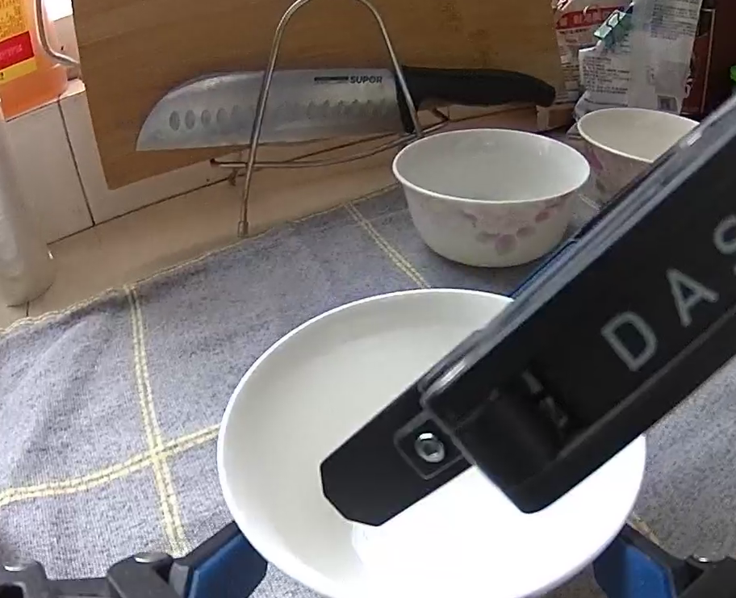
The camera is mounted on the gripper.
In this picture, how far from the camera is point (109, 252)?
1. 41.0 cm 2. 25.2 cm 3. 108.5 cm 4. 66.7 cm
1. 41.0 cm
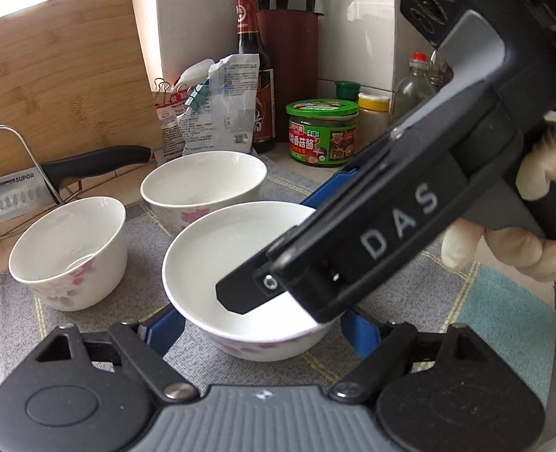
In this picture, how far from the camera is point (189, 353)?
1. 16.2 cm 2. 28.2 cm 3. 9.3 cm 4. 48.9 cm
1. 16.2 cm
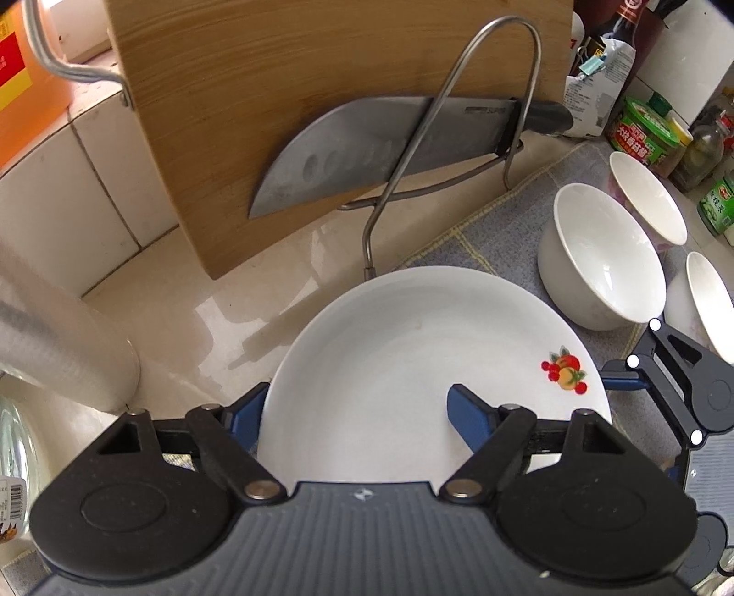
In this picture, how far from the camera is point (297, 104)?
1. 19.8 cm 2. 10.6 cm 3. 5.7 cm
2. 10.6 cm
